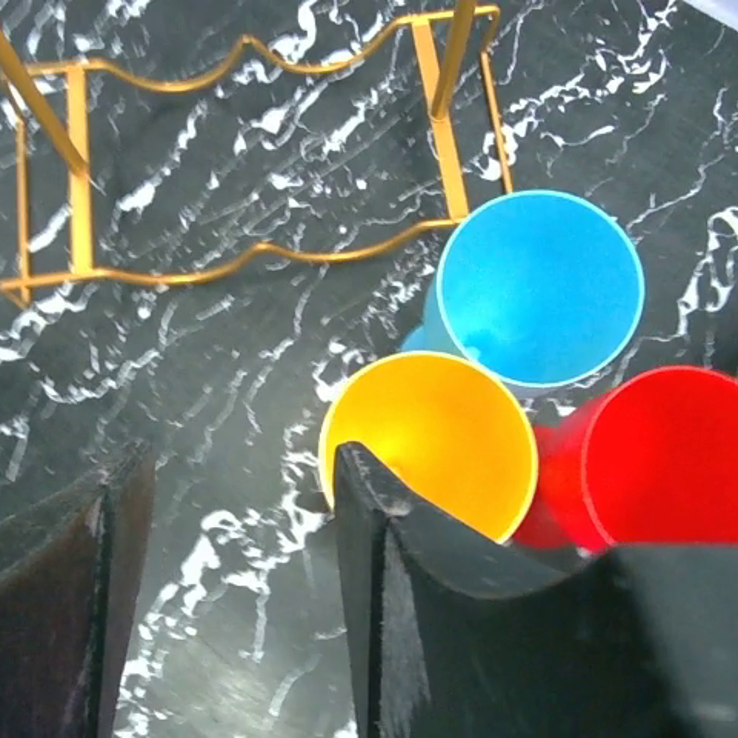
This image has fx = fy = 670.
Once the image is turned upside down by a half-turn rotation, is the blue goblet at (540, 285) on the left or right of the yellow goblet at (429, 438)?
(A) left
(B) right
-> A
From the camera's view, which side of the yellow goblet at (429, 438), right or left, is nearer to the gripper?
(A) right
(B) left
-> B
